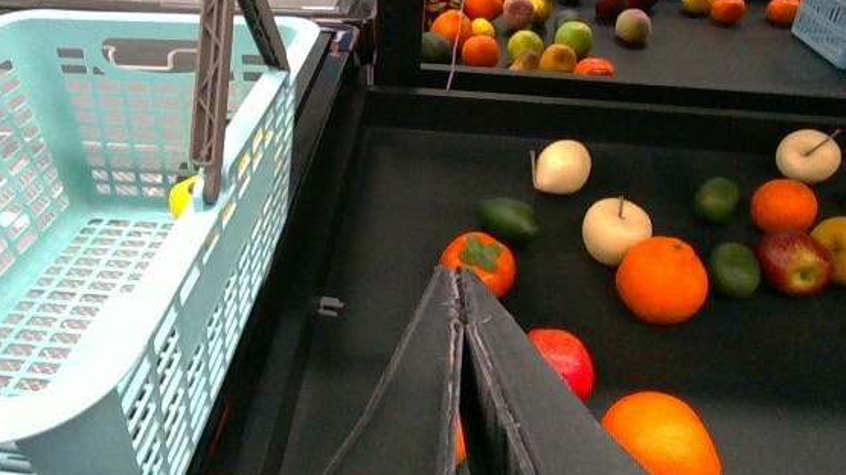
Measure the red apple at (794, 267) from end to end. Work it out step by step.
True span ≈ 7.6 cm
Opposite edges: (794, 230), (794, 294)
Span in the image = 294 - 230 = 64 px
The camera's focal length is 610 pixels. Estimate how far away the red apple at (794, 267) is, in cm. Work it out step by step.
Distance from the camera = focal length · true span / span in the image = 610 · 7.6 / 64 = 72.4 cm
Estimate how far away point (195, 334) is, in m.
0.328
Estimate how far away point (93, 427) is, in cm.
22.5
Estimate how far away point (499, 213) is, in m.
0.775
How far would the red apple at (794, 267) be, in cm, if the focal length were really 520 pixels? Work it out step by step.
Distance from the camera = focal length · true span / span in the image = 520 · 7.6 / 64 = 61.8 cm
